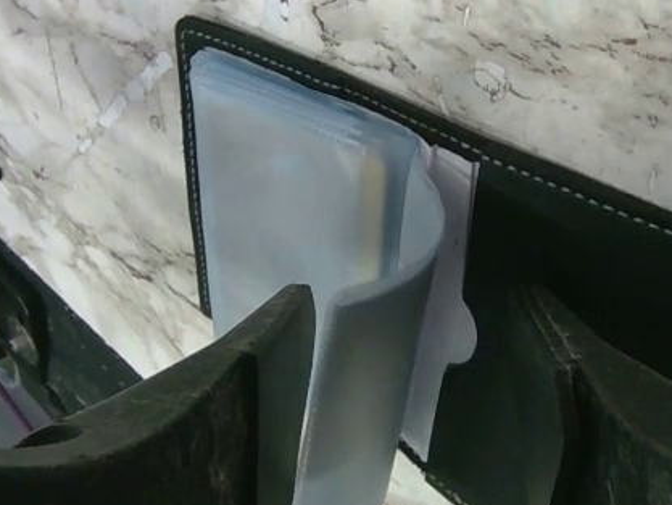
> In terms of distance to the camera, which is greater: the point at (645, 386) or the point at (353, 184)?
point at (353, 184)
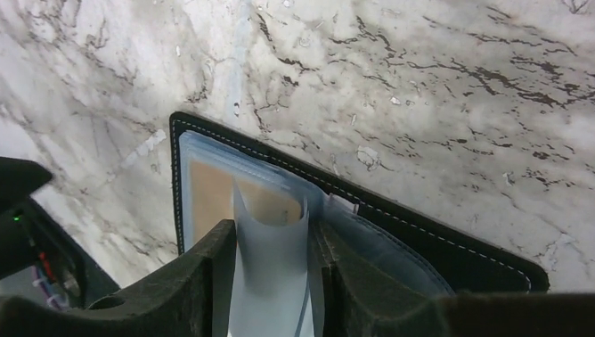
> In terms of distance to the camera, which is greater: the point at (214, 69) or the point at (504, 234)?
point at (214, 69)
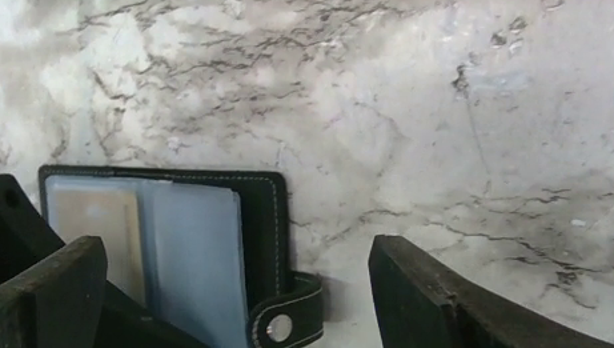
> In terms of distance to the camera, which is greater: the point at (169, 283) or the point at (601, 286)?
point at (169, 283)
